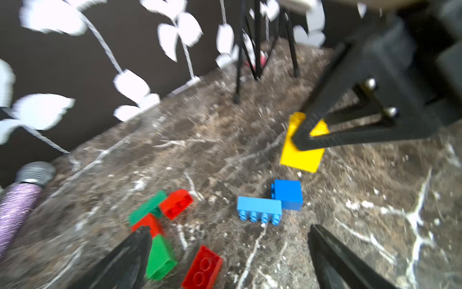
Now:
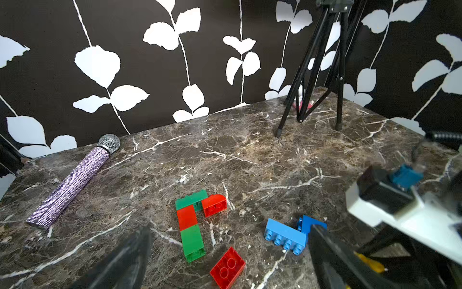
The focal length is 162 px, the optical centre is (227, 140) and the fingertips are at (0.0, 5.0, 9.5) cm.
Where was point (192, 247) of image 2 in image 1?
[157, 264]
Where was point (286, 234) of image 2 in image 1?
[260, 208]
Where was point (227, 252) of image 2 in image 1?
[199, 253]
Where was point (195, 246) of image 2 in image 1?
[159, 261]
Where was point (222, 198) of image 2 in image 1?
[185, 192]
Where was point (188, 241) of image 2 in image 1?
[151, 257]
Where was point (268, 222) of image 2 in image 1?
[238, 202]
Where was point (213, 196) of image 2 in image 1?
[173, 193]
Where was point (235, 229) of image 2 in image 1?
[206, 220]
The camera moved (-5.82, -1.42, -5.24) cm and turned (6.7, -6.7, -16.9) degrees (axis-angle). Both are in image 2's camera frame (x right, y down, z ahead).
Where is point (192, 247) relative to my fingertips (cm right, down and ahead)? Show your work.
In image 1: (157, 264)
Lens distortion: small
With the camera's turn undone = (157, 264) rotated by (-6.7, 6.7, 16.9) degrees = (137, 263)
Disparity in x = 137 - 192 = -55 px
Pixels from centre = 137 - 227 = -90 px
Depth = (focal length * move right - pixels from centre * move ahead) / disparity = (162 * (-5.82) - (-90) * (-5.24)) / (-55) = (-942.84 - 471.6) / (-55) = -1414.44 / (-55) = 25.7 cm
Right of the camera ~ -5.5 cm
Down from the camera ~ 16.0 cm
Offset = (right, down, depth) - fingertips = (-5.5, 16.0, 25.7) - (0.0, 5.0, 9.5) = (-5.5, 11.0, 16.2) cm
Would the fingertips close on that exact spot? no
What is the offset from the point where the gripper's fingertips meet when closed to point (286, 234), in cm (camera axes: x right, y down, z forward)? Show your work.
In image 1: (260, 208)
Lens distortion: small
With the camera's turn undone = (260, 208) rotated by (-6.7, 6.7, 16.9) degrees = (256, 244)
Disparity in x = 256 - 286 = -30 px
Pixels from centre = 256 - 227 = 29 px
Depth = (focal length * move right - pixels from centre * move ahead) / disparity = (162 * (-5.82) - 29 * (-5.24)) / (-30) = (-942.84 - (-151.96)) / (-30) = -790.88 / (-30) = 26.4 cm
Right of the camera ~ 9.7 cm
Down from the camera ~ 14.5 cm
Offset = (right, down, depth) - fingertips = (9.7, 14.5, 26.4) - (0.0, 5.0, 9.5) = (9.7, 9.5, 16.9) cm
Would the fingertips close on that exact spot? no
